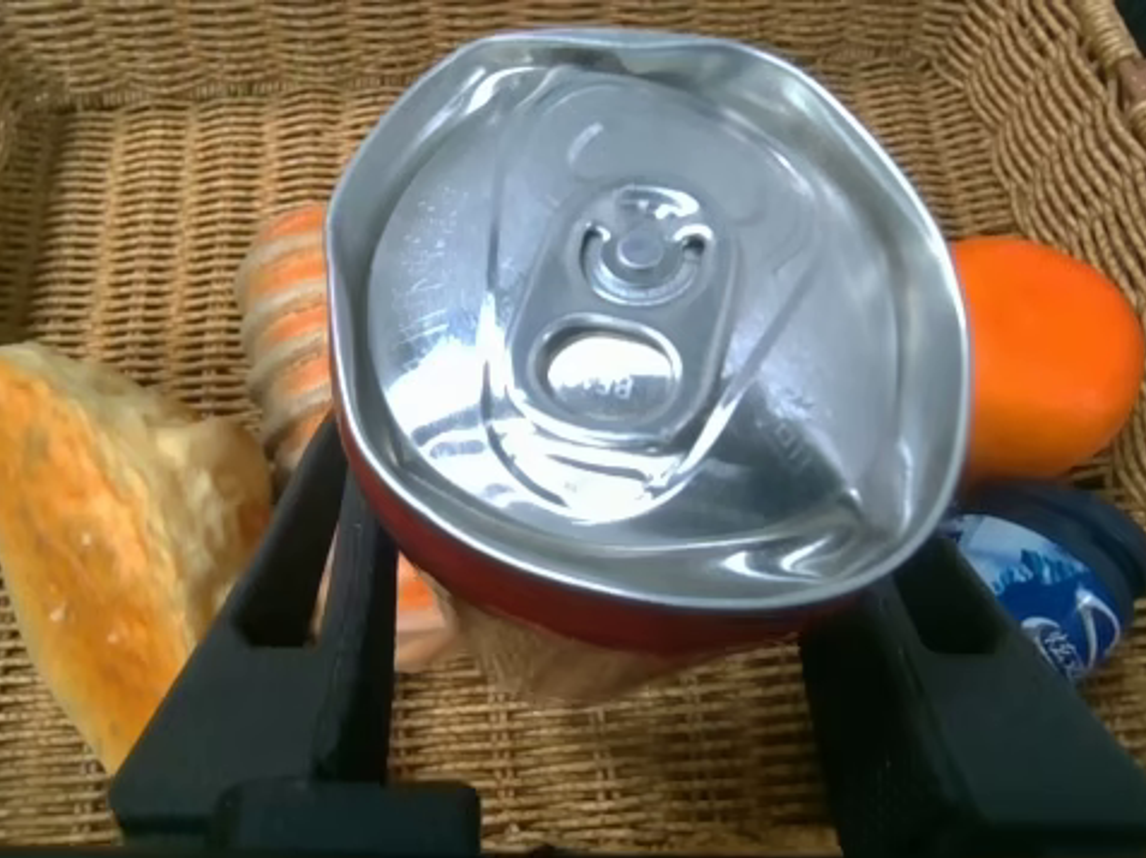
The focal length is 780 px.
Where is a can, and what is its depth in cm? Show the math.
Pixel: (654, 356)
Endpoints: (343, 433), (939, 237)
Span in the image = sqrt((939 - 343)^2 + (433 - 237)^2) = 627 px
Real span ≈ 7.4 cm
Distance from the camera = focal length * real span / span in the image = 780 * 7.4 / 627 = 9.2 cm
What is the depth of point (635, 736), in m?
0.223
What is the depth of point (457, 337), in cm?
9.0
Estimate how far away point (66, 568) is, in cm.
19.0
